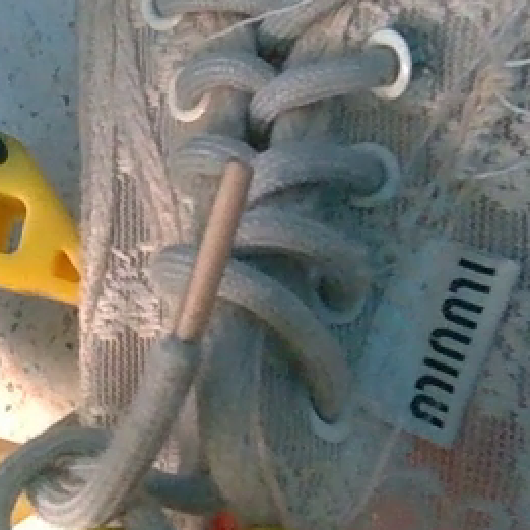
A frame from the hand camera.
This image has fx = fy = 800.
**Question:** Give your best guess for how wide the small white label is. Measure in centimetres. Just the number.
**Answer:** 1.5

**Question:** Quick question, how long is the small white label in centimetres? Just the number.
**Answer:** 2.4

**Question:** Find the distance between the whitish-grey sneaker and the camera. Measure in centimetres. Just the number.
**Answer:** 10.0

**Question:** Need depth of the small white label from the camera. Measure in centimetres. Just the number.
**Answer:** 9.9

